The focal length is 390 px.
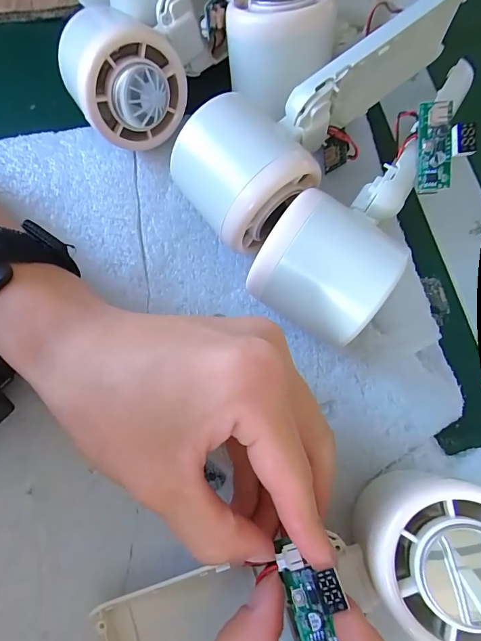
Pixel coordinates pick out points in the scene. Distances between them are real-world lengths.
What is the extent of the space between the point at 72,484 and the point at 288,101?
8.18 inches

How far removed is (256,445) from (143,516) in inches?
3.54

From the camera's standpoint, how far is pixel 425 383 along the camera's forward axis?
0.199m

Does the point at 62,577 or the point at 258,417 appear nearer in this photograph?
the point at 258,417

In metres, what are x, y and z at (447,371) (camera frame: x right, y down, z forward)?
(0.107, 0.027, 0.203)

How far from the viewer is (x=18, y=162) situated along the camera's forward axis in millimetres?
225

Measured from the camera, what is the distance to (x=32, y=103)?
0.833 ft

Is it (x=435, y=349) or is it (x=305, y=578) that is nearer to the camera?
(x=305, y=578)

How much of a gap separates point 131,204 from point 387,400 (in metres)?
0.173

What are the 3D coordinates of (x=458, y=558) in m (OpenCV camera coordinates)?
(0.071, 0.078, 0.125)

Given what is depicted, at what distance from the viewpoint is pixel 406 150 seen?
18.7 centimetres

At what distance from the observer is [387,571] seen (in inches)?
5.06

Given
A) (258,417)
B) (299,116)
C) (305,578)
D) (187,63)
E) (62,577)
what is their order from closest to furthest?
(258,417), (305,578), (62,577), (299,116), (187,63)

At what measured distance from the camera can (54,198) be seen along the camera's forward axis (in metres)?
0.219

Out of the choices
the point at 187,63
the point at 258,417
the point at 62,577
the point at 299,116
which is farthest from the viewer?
the point at 187,63

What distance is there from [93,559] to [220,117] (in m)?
0.211

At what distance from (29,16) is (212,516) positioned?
0.339 metres

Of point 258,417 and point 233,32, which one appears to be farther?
point 233,32

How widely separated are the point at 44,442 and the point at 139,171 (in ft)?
0.511

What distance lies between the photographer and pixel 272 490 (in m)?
0.122

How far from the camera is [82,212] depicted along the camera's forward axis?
0.217 meters

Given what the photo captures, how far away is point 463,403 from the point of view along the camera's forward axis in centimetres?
19.7

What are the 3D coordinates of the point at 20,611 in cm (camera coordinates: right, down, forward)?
(-9.4, 12.4, 15.5)
